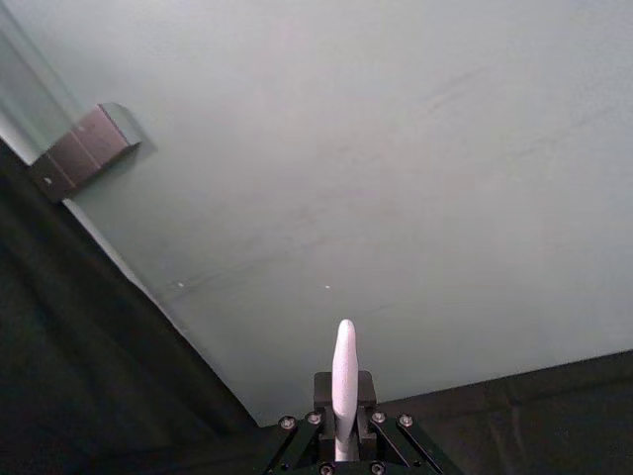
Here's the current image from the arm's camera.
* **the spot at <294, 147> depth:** 69.8 cm
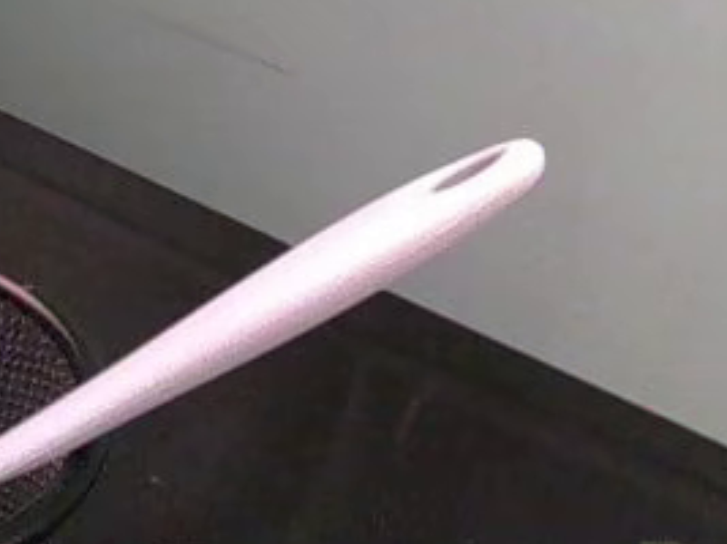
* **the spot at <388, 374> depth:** 39.2 cm
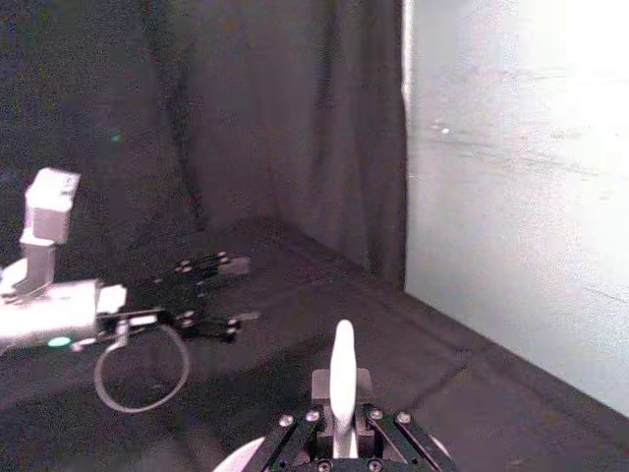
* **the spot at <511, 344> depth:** 81.2 cm
